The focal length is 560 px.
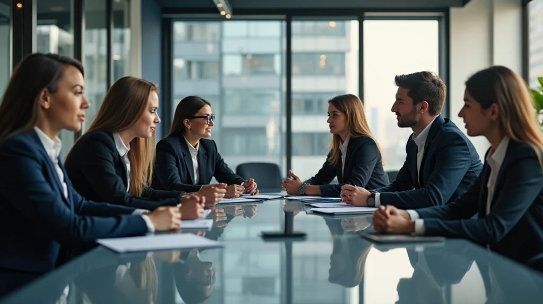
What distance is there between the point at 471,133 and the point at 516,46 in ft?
17.4

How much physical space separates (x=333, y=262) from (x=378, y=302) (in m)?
0.38

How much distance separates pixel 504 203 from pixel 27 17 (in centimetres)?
376

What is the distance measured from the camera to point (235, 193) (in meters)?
3.38

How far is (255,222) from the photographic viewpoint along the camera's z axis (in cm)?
225

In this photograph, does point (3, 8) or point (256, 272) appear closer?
point (256, 272)

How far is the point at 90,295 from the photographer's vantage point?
42.5 inches

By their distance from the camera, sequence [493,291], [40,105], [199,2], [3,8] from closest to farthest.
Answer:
[493,291]
[40,105]
[3,8]
[199,2]

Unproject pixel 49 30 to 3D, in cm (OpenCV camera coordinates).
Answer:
(-185, -101, 464)

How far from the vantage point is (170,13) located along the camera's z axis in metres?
7.17

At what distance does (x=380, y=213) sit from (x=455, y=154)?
1.06 m

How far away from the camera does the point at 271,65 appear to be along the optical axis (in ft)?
24.1

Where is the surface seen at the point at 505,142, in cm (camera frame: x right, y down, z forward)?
(84, -3, 199)

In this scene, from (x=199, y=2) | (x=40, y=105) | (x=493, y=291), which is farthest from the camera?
(x=199, y=2)

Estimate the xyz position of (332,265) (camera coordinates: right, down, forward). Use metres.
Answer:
(0.15, 0.29, 1.41)

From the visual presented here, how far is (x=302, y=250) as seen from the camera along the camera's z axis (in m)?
1.61

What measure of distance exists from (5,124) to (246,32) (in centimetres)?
570

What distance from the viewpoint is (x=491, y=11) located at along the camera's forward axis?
22.7 feet

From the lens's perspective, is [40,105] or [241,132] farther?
[241,132]

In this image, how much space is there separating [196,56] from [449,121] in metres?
4.88

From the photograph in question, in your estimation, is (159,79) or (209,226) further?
(159,79)

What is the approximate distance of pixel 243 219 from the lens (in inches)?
92.5

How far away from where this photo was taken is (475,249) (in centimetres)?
161
